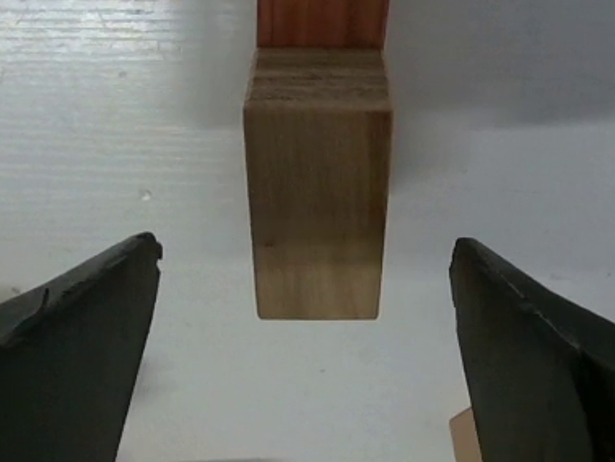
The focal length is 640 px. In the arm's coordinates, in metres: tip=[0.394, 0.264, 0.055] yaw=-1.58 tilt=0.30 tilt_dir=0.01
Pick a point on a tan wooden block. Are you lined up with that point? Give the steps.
Tan wooden block: pixel (466, 457)
Spot straight below the gripper: (302, 253)
Gap right in the picture: about 0.058 m
Gap up in the picture: about -0.123 m
Picture right, in the arm's axes = (cos(yaw), sin(yaw)) = (cos(-1.58), sin(-1.58)) = (-0.009, -1.000)
Picture up, in the arm's axes = (-sin(yaw), cos(yaw)) = (1.000, -0.009)
Move = gap right * picture right + gap up * picture up = 0.058 * (-0.009, -1.000) + (-0.123) * (1.000, -0.009) = (-0.124, -0.057) m
Goal = tip + move = (0.394, 0.264) + (-0.124, -0.057) = (0.270, 0.207) m
Distance to move = sqrt((-0.124)^2 + (-0.057)^2) = 0.136 m
Lined up (within 0.02 m)? 0.136 >= 0.02, so no
